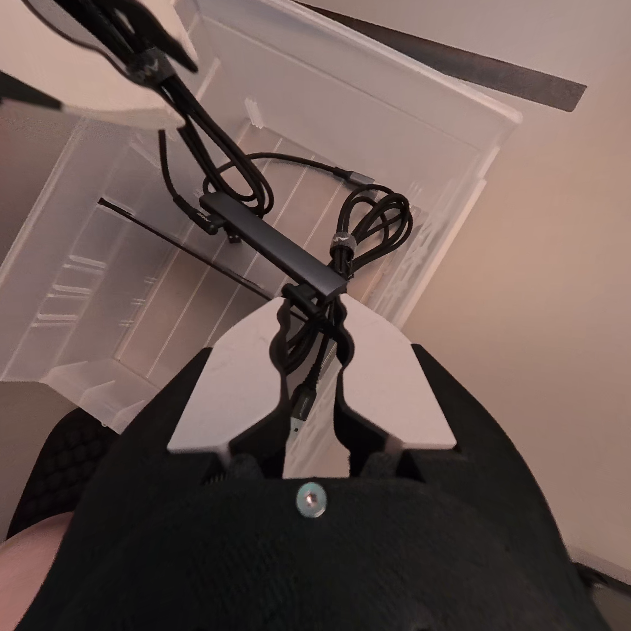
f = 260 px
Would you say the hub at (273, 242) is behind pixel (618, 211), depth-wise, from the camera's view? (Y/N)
N
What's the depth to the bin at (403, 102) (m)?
0.151 m
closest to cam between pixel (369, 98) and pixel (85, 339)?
Pixel (369, 98)
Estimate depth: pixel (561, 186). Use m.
0.222 m
